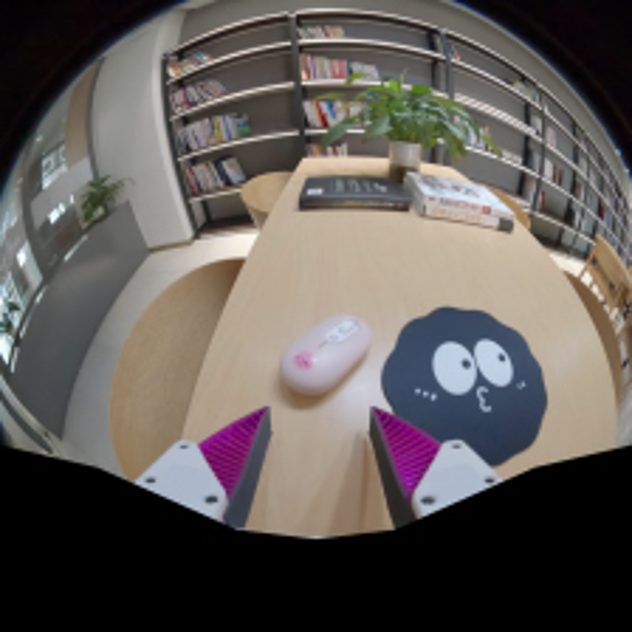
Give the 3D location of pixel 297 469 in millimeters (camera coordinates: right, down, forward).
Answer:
(-16, 132, 181)

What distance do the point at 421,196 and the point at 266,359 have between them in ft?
1.526

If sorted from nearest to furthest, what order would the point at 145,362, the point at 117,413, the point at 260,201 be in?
1. the point at 117,413
2. the point at 145,362
3. the point at 260,201

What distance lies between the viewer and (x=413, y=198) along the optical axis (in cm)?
52.0

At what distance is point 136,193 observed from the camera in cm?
159.5

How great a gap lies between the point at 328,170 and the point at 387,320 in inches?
26.96

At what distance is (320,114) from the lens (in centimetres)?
139.4

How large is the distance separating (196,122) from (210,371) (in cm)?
217.3

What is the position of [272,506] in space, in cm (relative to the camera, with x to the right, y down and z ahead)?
(-3.7, 16.0, 15.7)

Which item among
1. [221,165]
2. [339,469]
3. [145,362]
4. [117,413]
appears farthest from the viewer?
[221,165]

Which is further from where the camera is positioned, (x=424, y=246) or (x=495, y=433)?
(x=424, y=246)

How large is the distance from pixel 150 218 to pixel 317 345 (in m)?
2.445

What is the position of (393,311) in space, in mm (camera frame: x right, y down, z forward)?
(95, -4, 295)

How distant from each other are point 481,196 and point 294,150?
1.800m

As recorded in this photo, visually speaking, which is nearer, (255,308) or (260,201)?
(255,308)

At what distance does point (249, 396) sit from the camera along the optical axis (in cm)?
23.2

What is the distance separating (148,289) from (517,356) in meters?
2.207

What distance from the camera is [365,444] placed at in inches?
7.59

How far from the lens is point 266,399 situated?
22.9 centimetres

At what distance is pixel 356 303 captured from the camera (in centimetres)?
30.9

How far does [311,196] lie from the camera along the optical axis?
496 millimetres

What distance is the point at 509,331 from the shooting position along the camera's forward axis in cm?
25.1

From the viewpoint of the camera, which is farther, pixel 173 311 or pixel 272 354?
pixel 173 311
